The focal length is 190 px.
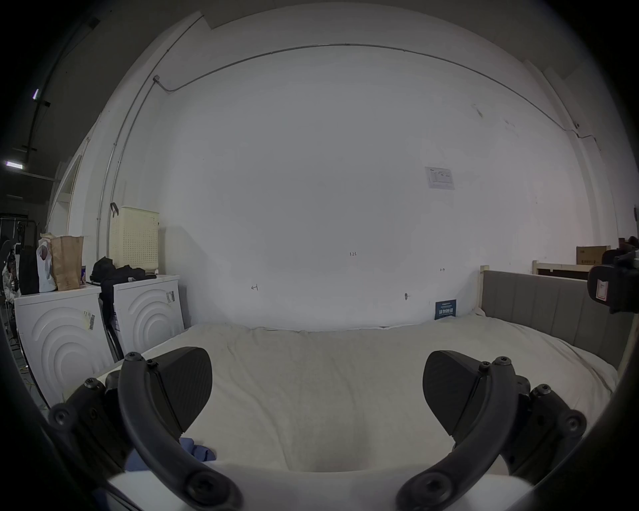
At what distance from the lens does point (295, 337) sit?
0.97 metres

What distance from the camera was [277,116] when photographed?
3.831 ft

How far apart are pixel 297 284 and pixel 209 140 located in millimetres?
1395

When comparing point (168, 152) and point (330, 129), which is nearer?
point (330, 129)

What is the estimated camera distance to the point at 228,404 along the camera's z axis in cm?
41.4

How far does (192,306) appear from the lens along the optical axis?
4.037 feet

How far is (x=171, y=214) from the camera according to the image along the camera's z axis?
1.26 meters

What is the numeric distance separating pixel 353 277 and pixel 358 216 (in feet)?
1.23

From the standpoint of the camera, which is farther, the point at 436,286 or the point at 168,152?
the point at 168,152

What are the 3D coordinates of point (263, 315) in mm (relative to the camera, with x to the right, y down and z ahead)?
(-370, 388, 1174)

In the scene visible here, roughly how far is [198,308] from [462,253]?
6.441ft

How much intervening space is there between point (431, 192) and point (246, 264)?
1.33 metres

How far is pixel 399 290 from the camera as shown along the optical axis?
3.631 ft

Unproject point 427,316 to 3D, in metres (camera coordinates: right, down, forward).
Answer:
(0.709, 0.395, 1.087)

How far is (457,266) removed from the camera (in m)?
1.07

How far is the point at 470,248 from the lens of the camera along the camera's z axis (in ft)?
3.48

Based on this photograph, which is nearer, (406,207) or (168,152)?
(406,207)

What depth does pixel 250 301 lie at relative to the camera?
1183 mm

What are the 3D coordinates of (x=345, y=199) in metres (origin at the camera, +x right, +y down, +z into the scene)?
(0.162, -0.353, 1.135)

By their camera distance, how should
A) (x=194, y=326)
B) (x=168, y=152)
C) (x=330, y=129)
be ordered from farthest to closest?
(x=168, y=152), (x=330, y=129), (x=194, y=326)

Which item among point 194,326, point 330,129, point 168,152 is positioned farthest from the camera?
point 168,152

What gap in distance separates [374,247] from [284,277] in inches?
23.06

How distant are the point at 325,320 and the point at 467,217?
3.983 ft
